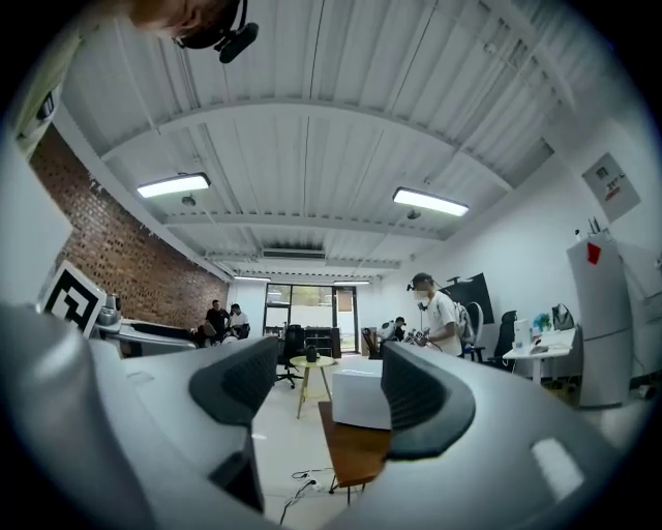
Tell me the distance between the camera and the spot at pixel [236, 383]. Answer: around 0.051 m
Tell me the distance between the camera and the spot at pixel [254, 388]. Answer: around 0.061 m
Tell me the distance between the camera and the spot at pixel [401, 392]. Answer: around 0.059 m
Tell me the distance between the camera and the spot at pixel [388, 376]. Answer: around 0.073 m
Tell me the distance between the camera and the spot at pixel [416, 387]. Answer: around 0.052 m
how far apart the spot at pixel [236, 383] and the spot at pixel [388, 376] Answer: around 0.078 m
